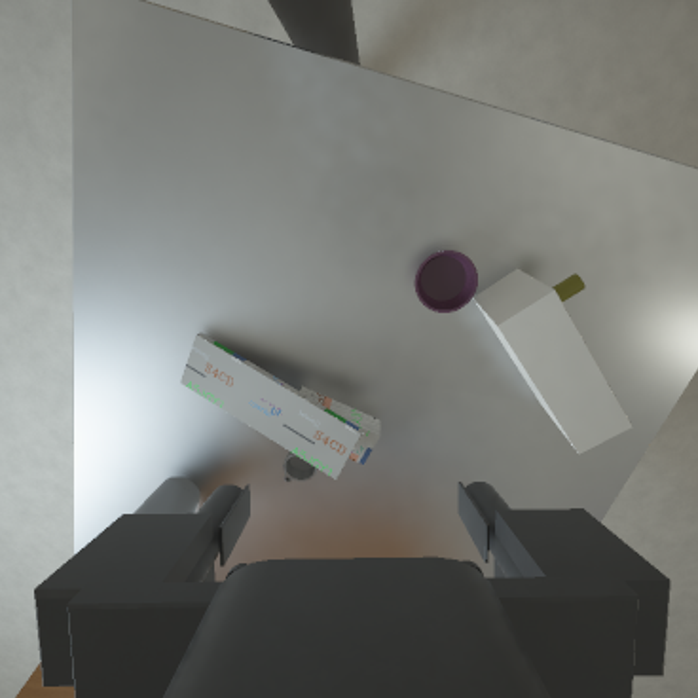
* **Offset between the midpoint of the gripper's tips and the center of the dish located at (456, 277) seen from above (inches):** 3.1
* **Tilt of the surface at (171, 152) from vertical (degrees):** 90
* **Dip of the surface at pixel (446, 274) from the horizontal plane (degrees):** 0
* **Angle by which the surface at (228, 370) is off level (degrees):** 16
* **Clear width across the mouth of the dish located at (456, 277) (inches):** 2.3
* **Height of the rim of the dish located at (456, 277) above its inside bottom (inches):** 0.8
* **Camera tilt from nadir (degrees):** 21
